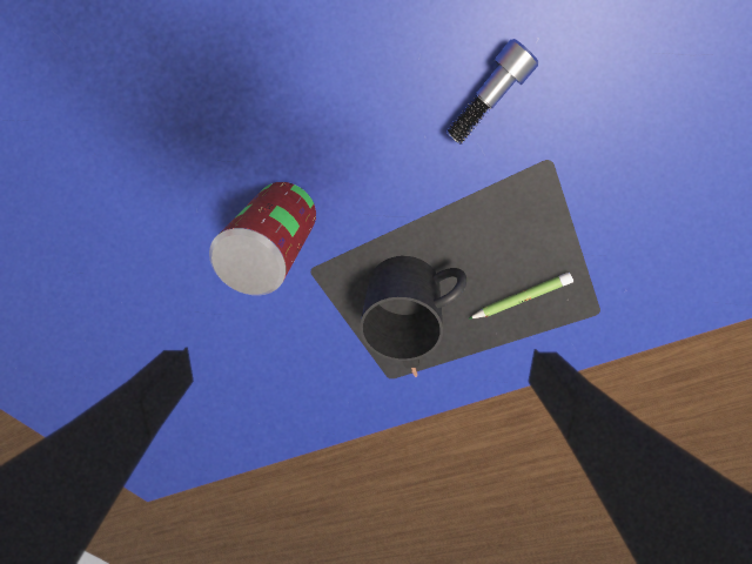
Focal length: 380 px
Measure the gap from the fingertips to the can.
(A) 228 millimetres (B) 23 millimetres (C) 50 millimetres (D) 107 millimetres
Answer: (A) 228 millimetres
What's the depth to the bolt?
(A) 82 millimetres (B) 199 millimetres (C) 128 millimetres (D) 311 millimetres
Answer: (D) 311 millimetres
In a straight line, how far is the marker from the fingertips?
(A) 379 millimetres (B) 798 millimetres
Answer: (A) 379 millimetres
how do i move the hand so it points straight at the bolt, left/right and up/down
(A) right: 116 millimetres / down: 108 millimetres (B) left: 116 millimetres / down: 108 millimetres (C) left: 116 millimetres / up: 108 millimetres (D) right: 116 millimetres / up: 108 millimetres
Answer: (D) right: 116 millimetres / up: 108 millimetres
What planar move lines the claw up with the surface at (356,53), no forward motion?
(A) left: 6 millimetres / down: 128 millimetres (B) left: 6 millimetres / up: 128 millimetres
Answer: (B) left: 6 millimetres / up: 128 millimetres
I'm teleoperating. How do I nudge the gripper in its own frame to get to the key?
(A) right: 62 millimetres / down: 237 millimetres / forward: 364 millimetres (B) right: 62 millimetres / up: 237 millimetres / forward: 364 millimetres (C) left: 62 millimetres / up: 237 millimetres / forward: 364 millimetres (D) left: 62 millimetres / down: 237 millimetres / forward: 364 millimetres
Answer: (A) right: 62 millimetres / down: 237 millimetres / forward: 364 millimetres
